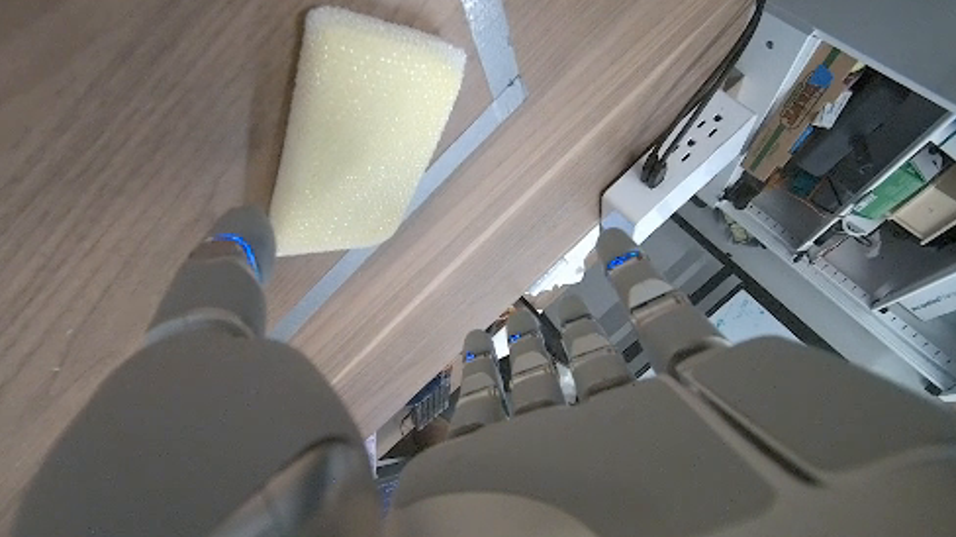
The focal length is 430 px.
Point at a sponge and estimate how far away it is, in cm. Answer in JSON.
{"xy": [363, 157], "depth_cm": 19.0}
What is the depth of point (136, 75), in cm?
13.4
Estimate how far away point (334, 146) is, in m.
0.178
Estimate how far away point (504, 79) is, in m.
0.231
